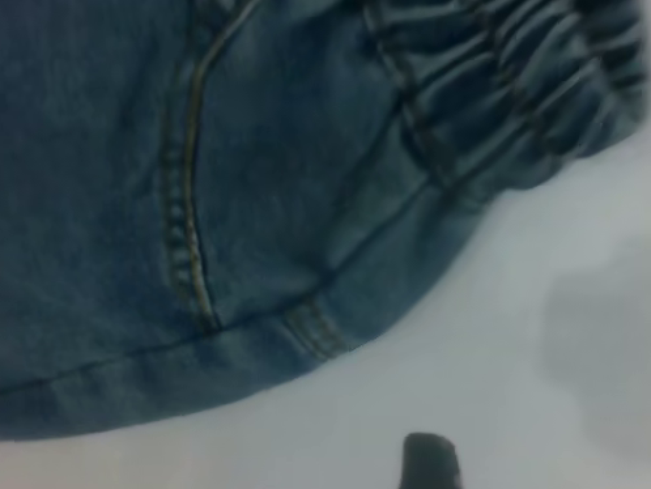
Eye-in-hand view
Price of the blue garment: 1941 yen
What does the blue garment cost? 1941 yen
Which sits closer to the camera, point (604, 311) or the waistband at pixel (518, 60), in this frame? the waistband at pixel (518, 60)
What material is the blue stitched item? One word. Denim
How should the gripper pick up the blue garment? Pinch a fold of fabric
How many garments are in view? Just one
